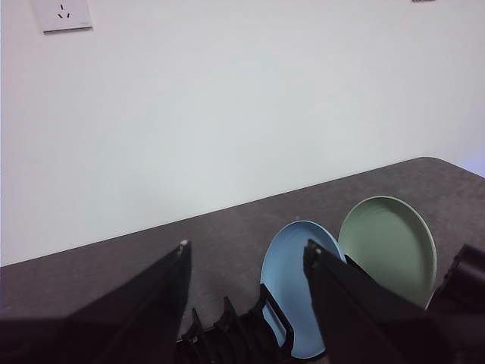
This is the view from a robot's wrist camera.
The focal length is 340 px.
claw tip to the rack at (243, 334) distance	0.420 m
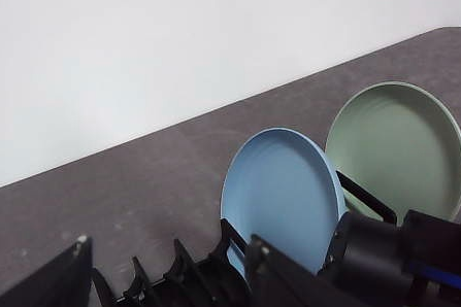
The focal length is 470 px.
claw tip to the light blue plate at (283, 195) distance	0.443 m
